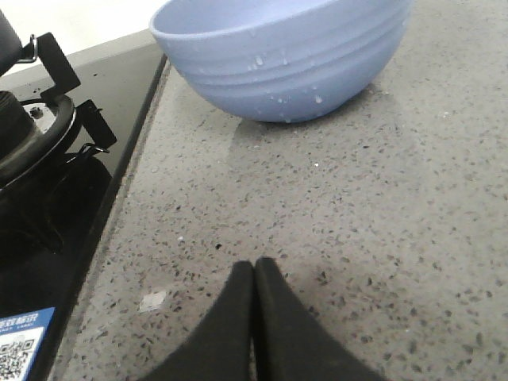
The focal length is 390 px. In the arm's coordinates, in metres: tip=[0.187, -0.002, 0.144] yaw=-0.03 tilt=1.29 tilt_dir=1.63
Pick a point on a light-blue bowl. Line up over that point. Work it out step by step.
Light-blue bowl: at (285, 55)
Spot straight below the gripper: (284, 335)
Error right in the picture ≈ 0.024 m
Error up in the picture ≈ 0.084 m
Picture right, in the arm's axes = (cos(yaw), sin(yaw)) = (cos(-0.03), sin(-0.03)) = (1.000, -0.030)
Picture up, in the arm's axes = (-sin(yaw), cos(yaw)) = (0.030, 1.000)
Move = error right × picture right + error up × picture up = 0.024 × (1.000, -0.030) + 0.084 × (0.030, 1.000) = (0.027, 0.083) m
New position = tip + move = (0.187, -0.002) + (0.027, 0.083) = (0.214, 0.081) m
Length of the move = √(0.027² + 0.083²) = 0.087 m
Lined up to begin with (within 0.02 m)? 0.087 ≥ 0.02, so no
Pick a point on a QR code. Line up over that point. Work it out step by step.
QR code: at (20, 341)
Spot straight below the gripper: (284, 335)
Error right in the picture ≈ -0.106 m
Error up in the picture ≈ 0.014 m
Picture right, in the arm's axes = (cos(yaw), sin(yaw)) = (cos(-0.03), sin(-0.03)) = (1.000, -0.030)
Picture up, in the arm's axes = (-sin(yaw), cos(yaw)) = (0.030, 1.000)
Move = error right × picture right + error up × picture up = -0.106 × (1.000, -0.030) + 0.014 × (0.030, 1.000) = (-0.106, 0.017) m
New position = tip + move = (0.187, -0.002) + (-0.106, 0.017) = (0.081, 0.015) m
Length of the move = √((-0.106)² + 0.017²) = 0.107 m
Lined up to begin with (within 0.02 m)? 0.107 ≥ 0.02, so no
